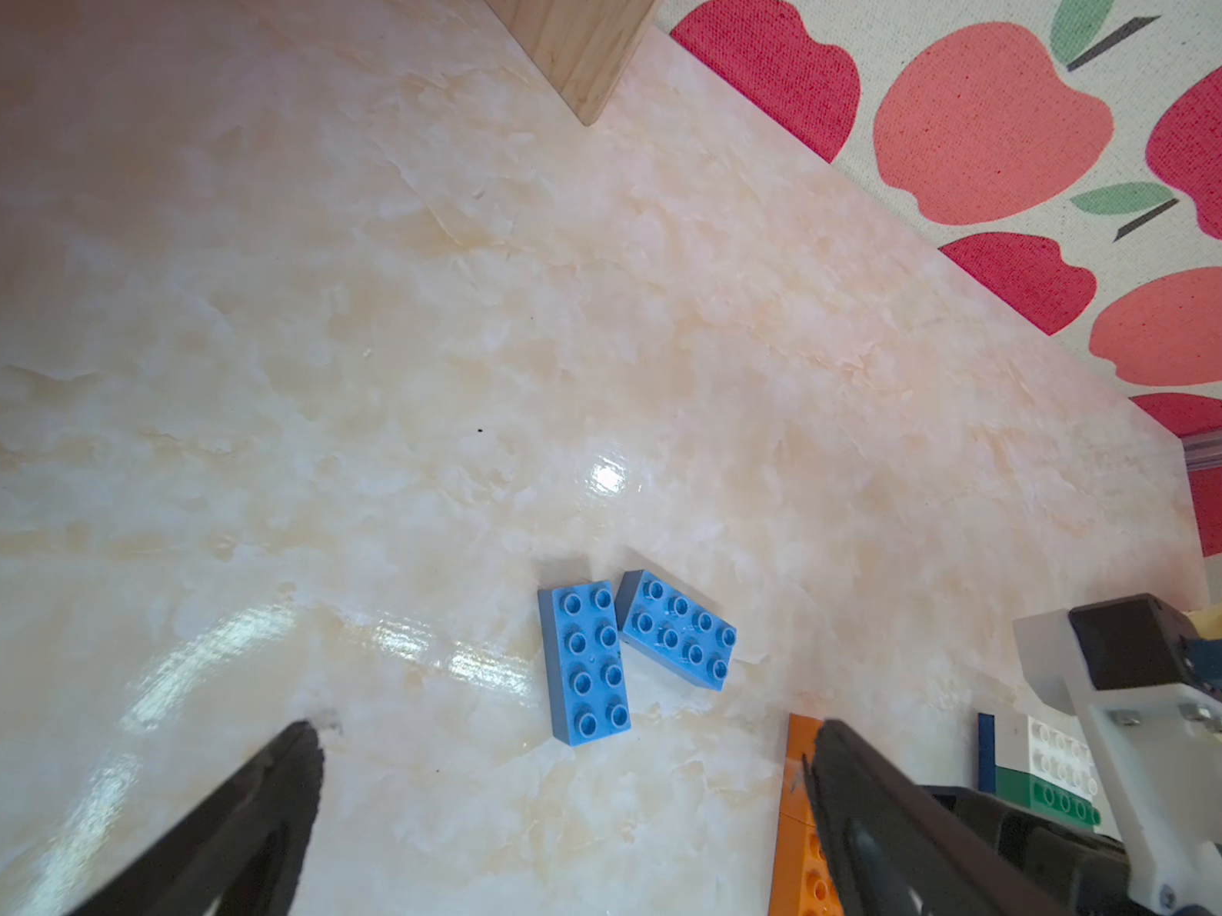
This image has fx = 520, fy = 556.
Tell me which of the orange brick at (x=792, y=761) and the blue lego brick at (x=587, y=706) sits nearer to the lens.

blue lego brick

For a 2.6 in opening, is the blue lego brick at (x=587, y=706) narrow enough? Yes or no?

Yes

